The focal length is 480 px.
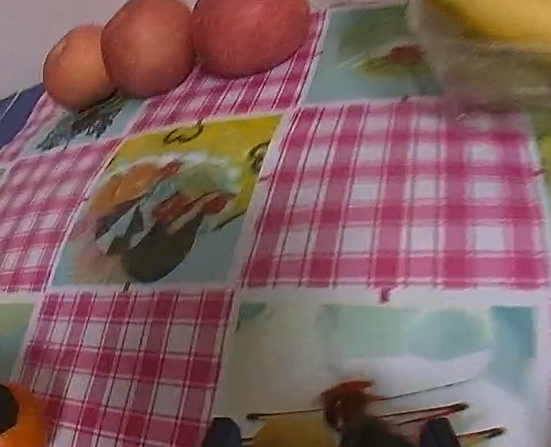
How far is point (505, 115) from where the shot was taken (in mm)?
213

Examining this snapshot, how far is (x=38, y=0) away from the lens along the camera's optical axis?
0.401m

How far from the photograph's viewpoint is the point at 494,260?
16.5 centimetres

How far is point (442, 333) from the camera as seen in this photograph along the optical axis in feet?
0.517

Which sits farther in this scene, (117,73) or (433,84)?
(117,73)

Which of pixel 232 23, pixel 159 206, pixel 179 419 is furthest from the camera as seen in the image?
pixel 232 23

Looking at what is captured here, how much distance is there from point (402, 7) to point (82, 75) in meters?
0.243

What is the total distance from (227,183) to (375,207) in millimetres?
80

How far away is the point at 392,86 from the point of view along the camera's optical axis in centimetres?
26.2

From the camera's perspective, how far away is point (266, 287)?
7.65 inches

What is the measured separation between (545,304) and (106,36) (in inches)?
12.79

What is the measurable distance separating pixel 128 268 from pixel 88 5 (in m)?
0.307

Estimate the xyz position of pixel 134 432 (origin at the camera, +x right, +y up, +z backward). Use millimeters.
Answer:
(-60, -83, -177)

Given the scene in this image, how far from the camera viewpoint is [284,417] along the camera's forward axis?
161 millimetres

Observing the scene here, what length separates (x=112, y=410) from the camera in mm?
187

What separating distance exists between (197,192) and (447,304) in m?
0.140

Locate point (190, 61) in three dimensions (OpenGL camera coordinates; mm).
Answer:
(-62, 118, -330)

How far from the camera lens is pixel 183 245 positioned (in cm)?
22.6

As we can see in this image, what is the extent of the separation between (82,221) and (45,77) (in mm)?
170

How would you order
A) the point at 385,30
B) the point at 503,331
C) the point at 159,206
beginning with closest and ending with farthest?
the point at 503,331
the point at 159,206
the point at 385,30

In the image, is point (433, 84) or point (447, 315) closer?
point (447, 315)

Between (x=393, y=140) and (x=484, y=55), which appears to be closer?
(x=484, y=55)

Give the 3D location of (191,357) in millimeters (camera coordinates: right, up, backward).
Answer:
(-35, -54, -189)
